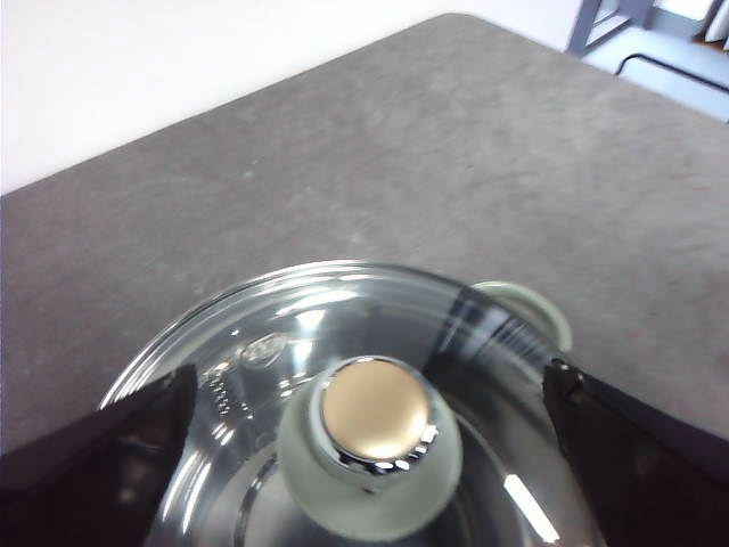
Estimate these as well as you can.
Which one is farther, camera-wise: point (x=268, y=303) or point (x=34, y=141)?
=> point (x=34, y=141)
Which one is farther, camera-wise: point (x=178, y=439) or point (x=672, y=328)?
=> point (x=672, y=328)
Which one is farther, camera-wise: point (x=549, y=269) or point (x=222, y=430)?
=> point (x=549, y=269)
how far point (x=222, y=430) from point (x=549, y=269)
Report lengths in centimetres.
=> 36.5
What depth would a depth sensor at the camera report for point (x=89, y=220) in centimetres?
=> 50.8
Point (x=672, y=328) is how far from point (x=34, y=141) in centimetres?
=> 64.1
